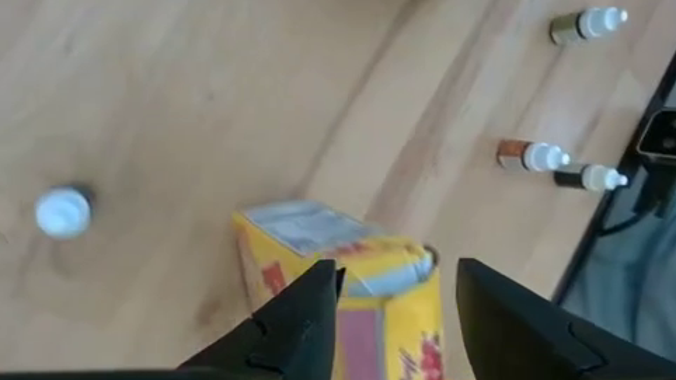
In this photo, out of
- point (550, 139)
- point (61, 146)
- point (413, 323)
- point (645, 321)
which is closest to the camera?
point (413, 323)

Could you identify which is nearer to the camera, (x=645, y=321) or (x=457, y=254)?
(x=457, y=254)

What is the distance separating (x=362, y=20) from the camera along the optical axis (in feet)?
0.834

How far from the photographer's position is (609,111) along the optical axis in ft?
1.156

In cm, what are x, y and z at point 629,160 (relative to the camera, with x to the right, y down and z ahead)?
(23.8, -2.4, 36.2)

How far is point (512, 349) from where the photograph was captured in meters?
0.074

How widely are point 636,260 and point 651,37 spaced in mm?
481

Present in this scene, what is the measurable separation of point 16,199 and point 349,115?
0.164 meters

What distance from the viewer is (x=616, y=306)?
0.700 m

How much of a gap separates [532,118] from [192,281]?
0.248m

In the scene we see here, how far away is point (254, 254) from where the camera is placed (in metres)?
0.210

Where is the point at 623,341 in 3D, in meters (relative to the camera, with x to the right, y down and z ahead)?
(0.042, 0.022, 0.064)

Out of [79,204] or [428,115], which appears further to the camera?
[428,115]

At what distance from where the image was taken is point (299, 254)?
155 millimetres

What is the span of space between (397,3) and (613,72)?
0.202m

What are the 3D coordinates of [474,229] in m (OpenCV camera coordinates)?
(0.094, 0.027, 0.309)

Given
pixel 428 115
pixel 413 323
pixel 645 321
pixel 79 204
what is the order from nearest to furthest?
pixel 413 323 → pixel 79 204 → pixel 428 115 → pixel 645 321

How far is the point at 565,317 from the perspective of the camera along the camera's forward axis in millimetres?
72

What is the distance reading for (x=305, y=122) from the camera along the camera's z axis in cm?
24.8

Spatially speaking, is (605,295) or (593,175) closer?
(593,175)

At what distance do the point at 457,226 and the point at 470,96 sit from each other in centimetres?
8.6

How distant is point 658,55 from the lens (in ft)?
1.211

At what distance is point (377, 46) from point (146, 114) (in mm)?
130
